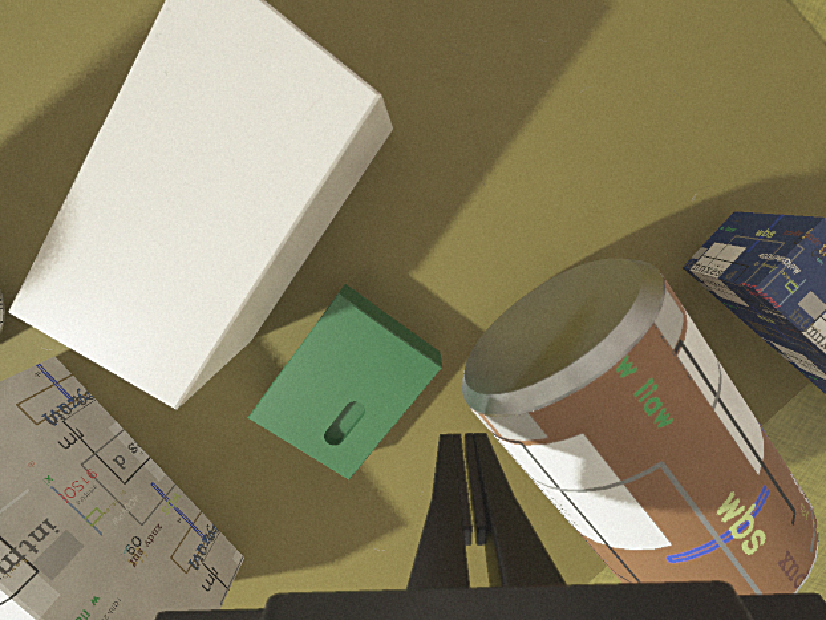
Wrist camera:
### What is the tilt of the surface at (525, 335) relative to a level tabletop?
Approx. 90°.

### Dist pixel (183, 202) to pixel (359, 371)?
Approx. 8.5 cm.

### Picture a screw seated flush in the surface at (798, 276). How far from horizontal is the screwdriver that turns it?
Approx. 90°.

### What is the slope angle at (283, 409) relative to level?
Approx. 0°.

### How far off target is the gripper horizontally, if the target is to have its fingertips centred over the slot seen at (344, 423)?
Approx. 4.7 cm.

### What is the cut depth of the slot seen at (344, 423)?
Approx. 0.5 cm.

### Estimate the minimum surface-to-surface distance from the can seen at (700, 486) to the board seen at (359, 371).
Approx. 0.9 cm.

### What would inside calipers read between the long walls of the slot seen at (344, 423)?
Approx. 0.8 cm.

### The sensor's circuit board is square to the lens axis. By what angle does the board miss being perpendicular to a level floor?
Approx. 75°.

